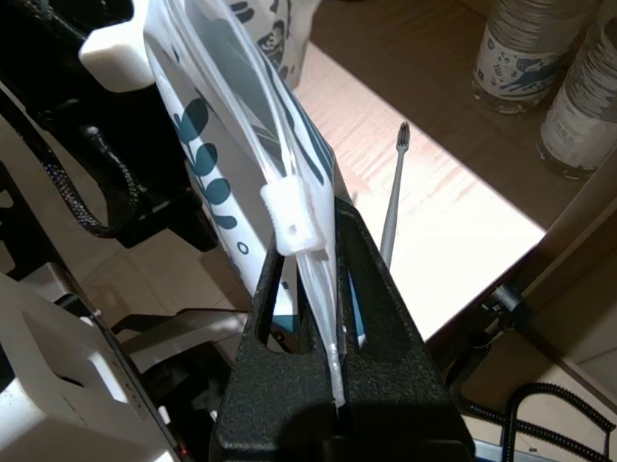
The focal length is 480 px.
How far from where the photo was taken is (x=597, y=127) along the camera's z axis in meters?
0.357

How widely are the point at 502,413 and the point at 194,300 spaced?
2.473ft

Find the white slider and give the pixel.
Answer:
(292,214)

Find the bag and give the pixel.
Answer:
[222,107]

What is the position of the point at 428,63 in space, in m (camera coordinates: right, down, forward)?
(0.122, -0.171, 0.494)

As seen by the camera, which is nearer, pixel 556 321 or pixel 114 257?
pixel 556 321

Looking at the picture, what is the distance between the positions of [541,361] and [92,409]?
3.225 feet

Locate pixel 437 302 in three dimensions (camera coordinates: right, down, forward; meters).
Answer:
(0.102, 0.057, 0.391)

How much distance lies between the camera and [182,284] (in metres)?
1.254

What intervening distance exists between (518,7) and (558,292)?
0.630 meters

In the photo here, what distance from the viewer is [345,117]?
1.561ft

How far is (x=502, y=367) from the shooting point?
1.067m

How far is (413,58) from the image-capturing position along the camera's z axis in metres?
0.499

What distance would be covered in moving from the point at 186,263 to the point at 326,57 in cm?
88.4

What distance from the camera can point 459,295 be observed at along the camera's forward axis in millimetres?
392

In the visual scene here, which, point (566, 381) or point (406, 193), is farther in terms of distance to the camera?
point (566, 381)

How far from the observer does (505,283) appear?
41.6 centimetres

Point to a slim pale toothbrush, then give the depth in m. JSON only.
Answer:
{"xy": [394, 195], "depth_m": 0.433}

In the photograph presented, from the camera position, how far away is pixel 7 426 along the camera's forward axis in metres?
0.254
